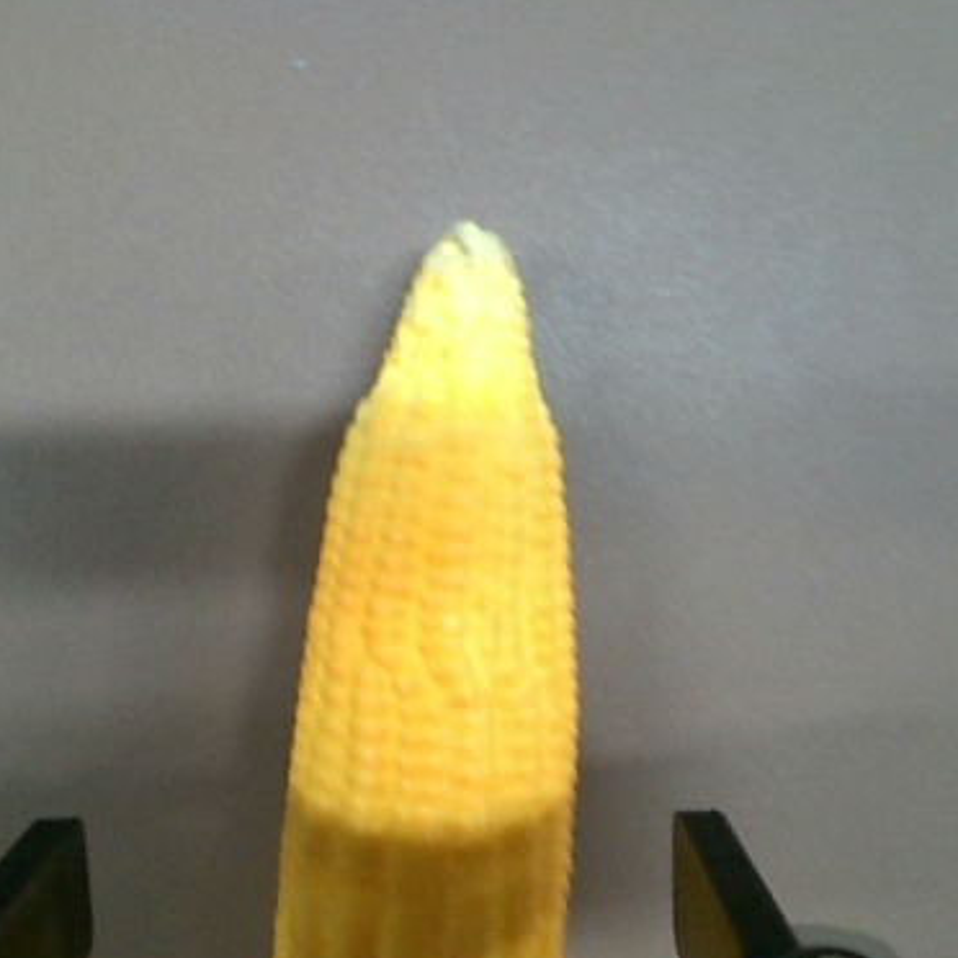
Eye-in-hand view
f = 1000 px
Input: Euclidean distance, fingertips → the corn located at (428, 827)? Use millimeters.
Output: 20 mm
